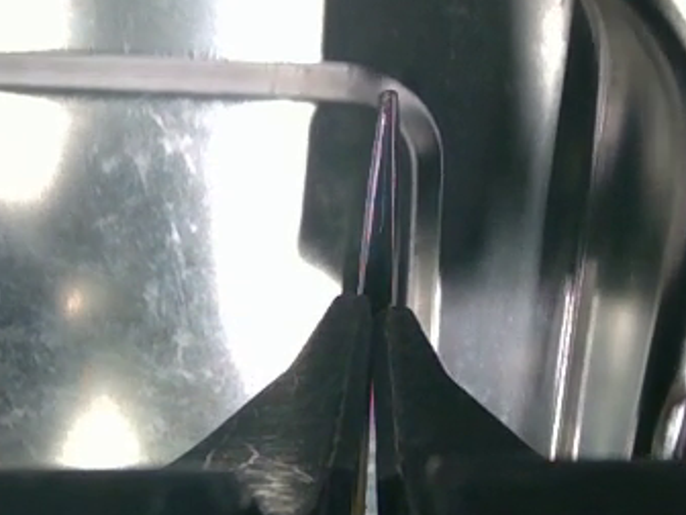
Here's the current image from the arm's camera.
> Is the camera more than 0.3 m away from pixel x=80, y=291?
no
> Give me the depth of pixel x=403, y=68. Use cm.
13.7 cm
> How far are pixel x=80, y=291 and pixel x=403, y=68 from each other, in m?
0.072 m
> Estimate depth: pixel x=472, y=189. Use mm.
144 mm
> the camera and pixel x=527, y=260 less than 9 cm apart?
no
